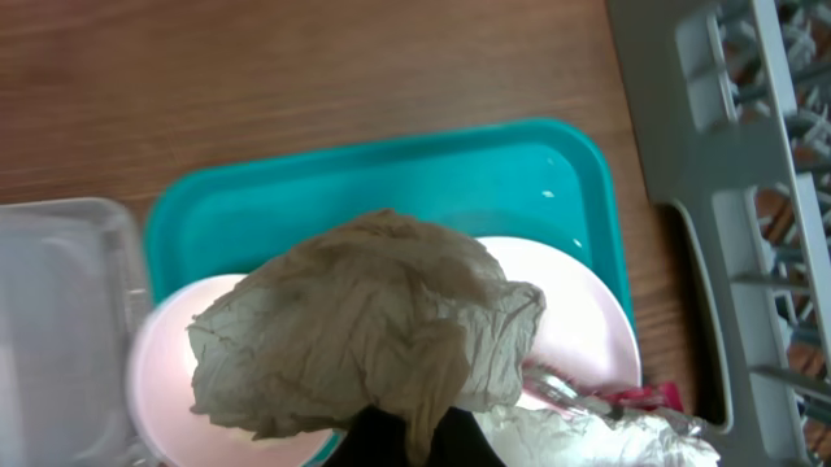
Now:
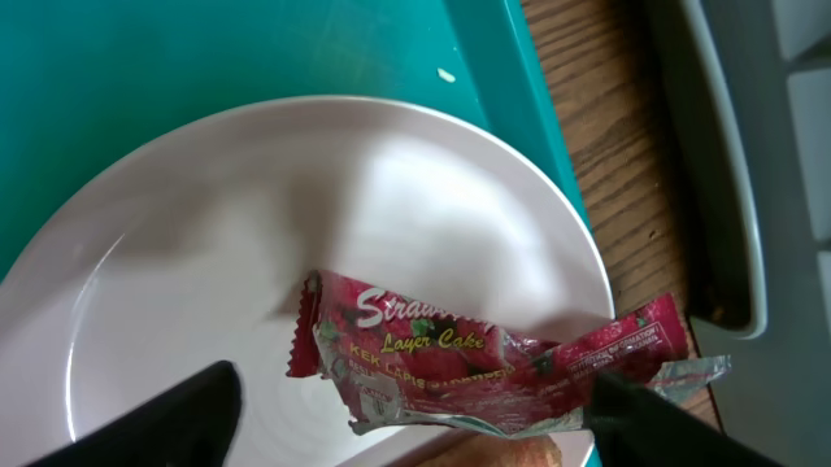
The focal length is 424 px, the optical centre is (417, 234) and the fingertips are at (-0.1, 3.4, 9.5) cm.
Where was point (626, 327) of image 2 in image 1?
[646, 392]
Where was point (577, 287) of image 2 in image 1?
[623, 366]
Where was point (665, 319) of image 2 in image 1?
[669, 394]
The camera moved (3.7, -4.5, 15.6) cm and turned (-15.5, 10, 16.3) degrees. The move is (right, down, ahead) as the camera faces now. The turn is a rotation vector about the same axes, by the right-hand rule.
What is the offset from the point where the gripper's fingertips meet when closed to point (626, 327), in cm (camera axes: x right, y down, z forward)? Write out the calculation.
In image 1: (646, 392)
Lens distortion: small
With the camera's turn undone = (646, 392) rotated by (15.5, -10, -16.3) degrees = (567, 213)
Shift in y = 213 - 327 = -114 px
Pixels from centre = 213 - 234 = -21 px
Depth = (focal length * move down - pixels from centre * move ahead) / shift = (424 * (-4.5) - (-21) * 15.6) / (-114) = (-1908 - (-327.6)) / (-114) = -1580.4 / (-114) = 13.9 cm
Right of the camera = (x - centre x) * depth / focal length = (626 - 417) * 13.9 / 424 = 6.9 cm
Down from the camera = (y - centre y) * depth / focal length = (327 - 234) * 13.9 / 424 = 3.0 cm
Offset = (right, down, depth) - fingertips = (6.9, 3.0, 13.9) - (-0.1, 3.4, 9.5) = (7.0, -0.4, 4.4) cm
Between the fingers? no
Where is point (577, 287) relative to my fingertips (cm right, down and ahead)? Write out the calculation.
In image 1: (623, 366)
Lens distortion: small
With the camera's turn undone = (623, 366) rotated by (15.5, -10, -16.3) degrees = (544, 197)
Shift in y = 197 - 287 = -90 px
Pixels from centre = 197 - 234 = -37 px
Depth = (focal length * move down - pixels from centre * move ahead) / shift = (424 * (-4.5) - (-37) * 15.6) / (-90) = (-1908 - (-577.2)) / (-90) = -1330.8 / (-90) = 14.8 cm
Right of the camera = (x - centre x) * depth / focal length = (577 - 417) * 14.8 / 424 = 5.6 cm
Down from the camera = (y - centre y) * depth / focal length = (287 - 234) * 14.8 / 424 = 1.9 cm
Offset = (right, down, depth) - fingertips = (5.6, 1.9, 14.8) - (-0.1, 3.4, 9.5) = (5.7, -1.5, 5.3) cm
Between the fingers? no
